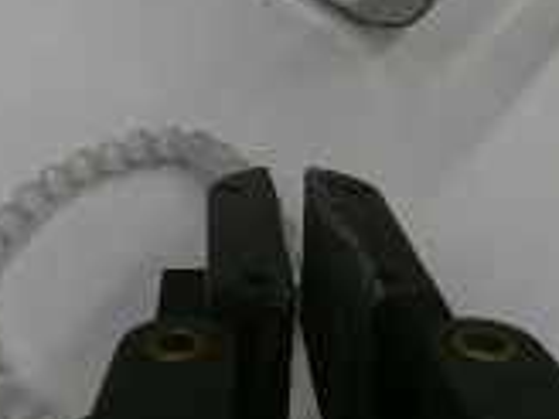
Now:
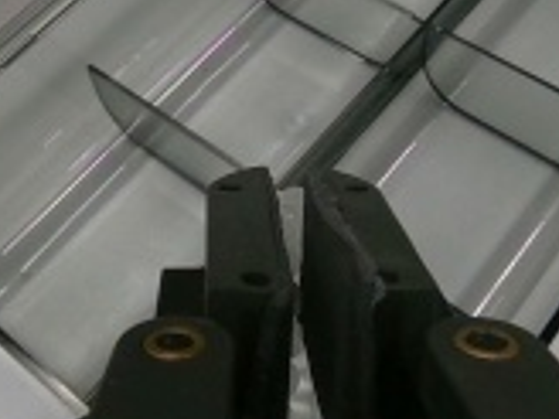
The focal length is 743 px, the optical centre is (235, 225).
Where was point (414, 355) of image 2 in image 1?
on the gripper
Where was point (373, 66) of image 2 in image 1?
out of view
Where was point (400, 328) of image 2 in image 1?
on the gripper
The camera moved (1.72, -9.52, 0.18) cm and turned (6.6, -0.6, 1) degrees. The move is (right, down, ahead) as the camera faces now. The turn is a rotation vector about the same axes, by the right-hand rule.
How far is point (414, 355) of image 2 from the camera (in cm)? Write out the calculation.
Match in image 1: it moves with the camera, so can't triangulate
Depth by eye ≈ 8.1 cm
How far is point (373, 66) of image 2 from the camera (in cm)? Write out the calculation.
Match in image 1: out of view, so can't triangulate
Depth by eye ≈ 20.5 cm
